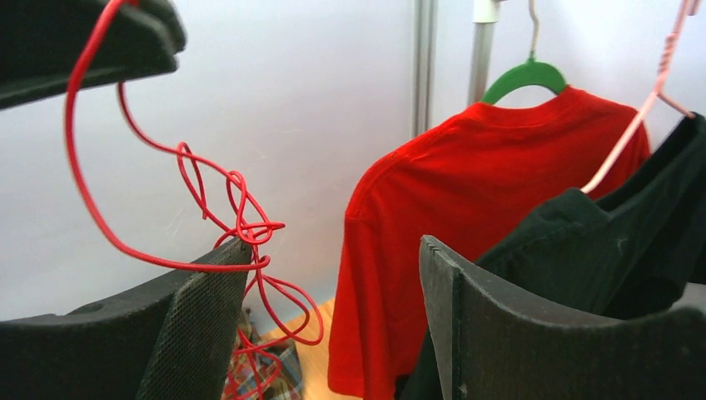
Prompt: If a crop mistakenly cut the part of the black garment at column 606, row 254 out of the photo, which half was kept, left or right?
Response: left

Prompt: Is a right pan the correct fix for the black garment at column 606, row 254 being off-centre?
Response: yes

